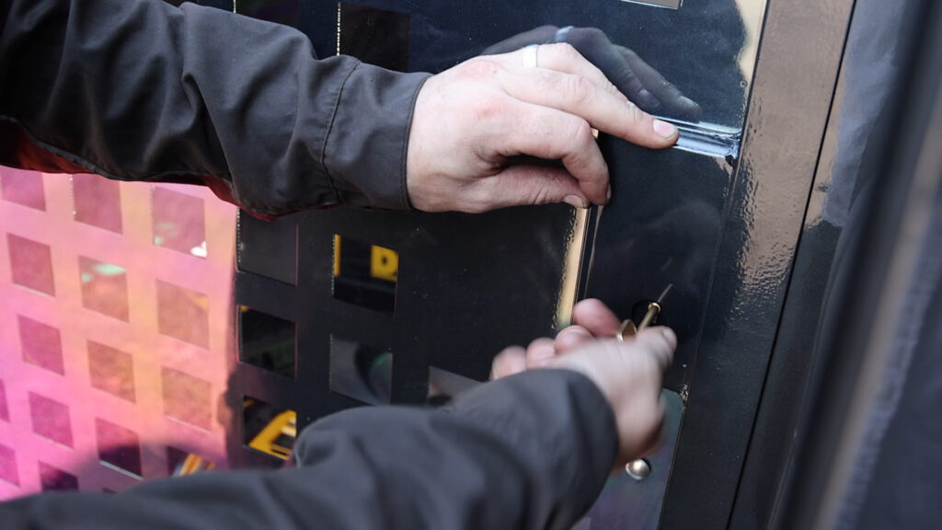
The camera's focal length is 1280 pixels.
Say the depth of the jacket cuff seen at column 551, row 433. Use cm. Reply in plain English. The camera is 80.1 centimetres from the jacket cuff seen at column 551, row 433.
